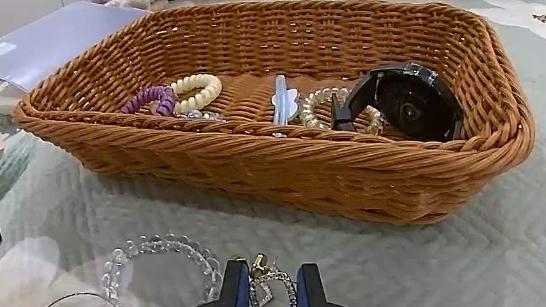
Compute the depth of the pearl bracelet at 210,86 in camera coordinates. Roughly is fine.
259 millimetres
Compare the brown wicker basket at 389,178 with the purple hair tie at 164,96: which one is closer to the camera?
the brown wicker basket
